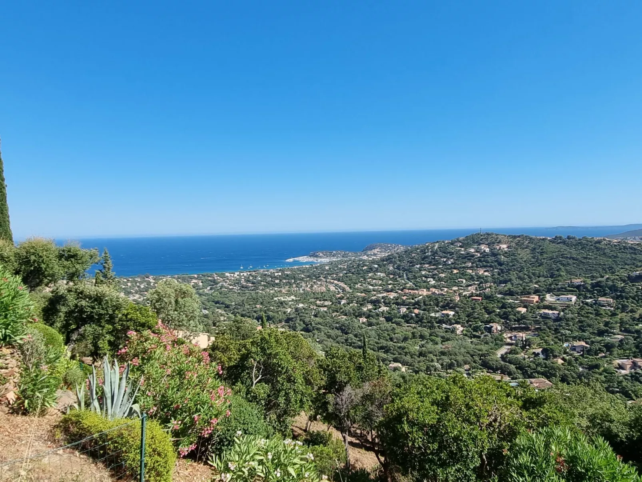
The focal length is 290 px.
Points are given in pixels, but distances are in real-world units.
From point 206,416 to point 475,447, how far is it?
5.03 meters

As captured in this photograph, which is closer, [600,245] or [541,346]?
[541,346]

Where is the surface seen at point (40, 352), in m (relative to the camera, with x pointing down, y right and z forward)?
(1.97, -4.98, 5.21)

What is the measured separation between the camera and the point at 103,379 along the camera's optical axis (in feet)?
18.1

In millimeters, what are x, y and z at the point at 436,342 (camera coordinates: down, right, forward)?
(12483, 14179, 36031)

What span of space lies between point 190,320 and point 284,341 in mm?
6010

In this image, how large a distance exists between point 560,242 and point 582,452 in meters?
80.5

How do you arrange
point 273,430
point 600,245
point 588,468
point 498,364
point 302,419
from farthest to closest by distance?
point 600,245
point 498,364
point 302,419
point 273,430
point 588,468

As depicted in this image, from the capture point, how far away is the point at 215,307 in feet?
163

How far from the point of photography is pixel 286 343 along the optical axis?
1134 centimetres

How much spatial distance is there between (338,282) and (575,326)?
5088cm

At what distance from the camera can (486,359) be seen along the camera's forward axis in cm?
2914

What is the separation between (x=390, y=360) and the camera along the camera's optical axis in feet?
99.0

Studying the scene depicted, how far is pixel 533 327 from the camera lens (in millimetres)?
37531

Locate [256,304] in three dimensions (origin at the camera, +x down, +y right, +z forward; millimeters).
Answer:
(11658, -11843, 54094)

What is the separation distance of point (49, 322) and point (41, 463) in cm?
890

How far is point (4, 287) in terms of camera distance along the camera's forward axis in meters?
4.02

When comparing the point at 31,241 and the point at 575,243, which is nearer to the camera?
the point at 31,241

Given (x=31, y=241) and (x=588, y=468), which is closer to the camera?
(x=588, y=468)

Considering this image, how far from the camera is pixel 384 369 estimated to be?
1436cm

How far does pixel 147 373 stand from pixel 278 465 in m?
2.77

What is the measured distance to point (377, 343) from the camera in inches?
1390

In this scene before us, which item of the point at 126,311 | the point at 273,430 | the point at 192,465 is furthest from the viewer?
the point at 126,311
